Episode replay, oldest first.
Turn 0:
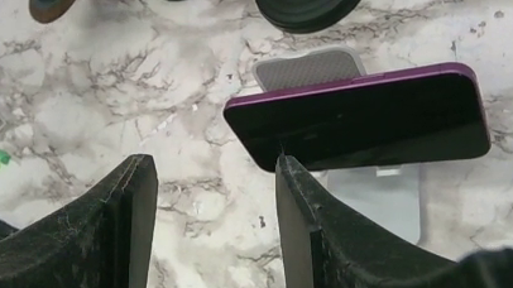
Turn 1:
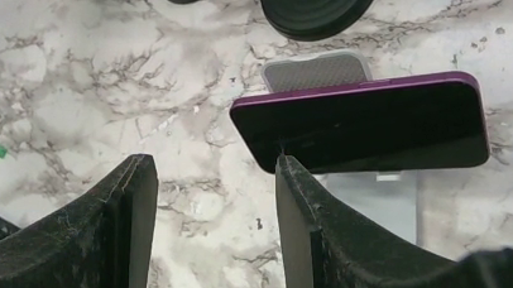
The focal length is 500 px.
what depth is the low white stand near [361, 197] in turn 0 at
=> Estimated at 13.8 in.
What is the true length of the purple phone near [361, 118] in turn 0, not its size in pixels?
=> Looks like 5.7 in.
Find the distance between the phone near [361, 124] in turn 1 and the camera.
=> I'd say 11.3 in.
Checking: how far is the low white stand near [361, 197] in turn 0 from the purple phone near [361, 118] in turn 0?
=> The distance is about 3.7 in.
